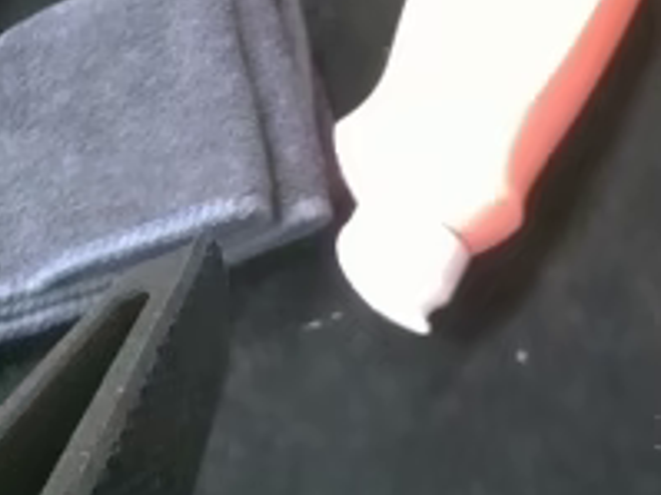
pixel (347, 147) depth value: 26.3 cm.
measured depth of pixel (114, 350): 11.3 cm.
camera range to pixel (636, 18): 27.2 cm.
